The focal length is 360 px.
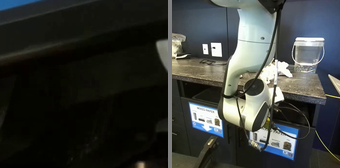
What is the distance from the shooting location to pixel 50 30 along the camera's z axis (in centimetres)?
16.2

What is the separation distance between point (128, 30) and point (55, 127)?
366 millimetres

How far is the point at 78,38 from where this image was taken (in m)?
0.158

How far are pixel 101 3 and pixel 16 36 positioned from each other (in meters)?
0.041

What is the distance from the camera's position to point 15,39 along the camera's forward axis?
166 mm

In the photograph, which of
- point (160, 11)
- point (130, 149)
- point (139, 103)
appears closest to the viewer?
point (130, 149)

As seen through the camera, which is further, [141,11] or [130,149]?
[141,11]

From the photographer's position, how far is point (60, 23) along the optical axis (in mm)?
161

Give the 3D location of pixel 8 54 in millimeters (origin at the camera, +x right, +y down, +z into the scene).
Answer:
(-33, -13, 166)

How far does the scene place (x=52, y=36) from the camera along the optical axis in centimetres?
16.1

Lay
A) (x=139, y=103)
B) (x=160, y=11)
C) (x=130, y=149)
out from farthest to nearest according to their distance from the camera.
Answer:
(x=139, y=103) > (x=160, y=11) > (x=130, y=149)

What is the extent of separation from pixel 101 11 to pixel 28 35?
0.114 feet

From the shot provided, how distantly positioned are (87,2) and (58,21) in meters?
0.016

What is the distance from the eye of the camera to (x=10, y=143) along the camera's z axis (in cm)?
39.1

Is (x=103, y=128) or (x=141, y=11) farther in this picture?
(x=103, y=128)

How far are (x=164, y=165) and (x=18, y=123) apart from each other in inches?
11.25

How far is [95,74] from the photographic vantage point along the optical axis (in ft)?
1.837

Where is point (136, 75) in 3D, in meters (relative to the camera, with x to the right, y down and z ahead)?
(0.081, -0.014, 0.553)

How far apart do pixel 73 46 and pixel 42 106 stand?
0.302 meters

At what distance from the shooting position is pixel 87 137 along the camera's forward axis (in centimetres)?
55.1

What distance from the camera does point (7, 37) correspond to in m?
0.167

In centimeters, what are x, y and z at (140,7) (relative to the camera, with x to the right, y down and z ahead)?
(2.4, -3.3, 15.2)

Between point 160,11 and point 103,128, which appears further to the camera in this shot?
point 103,128
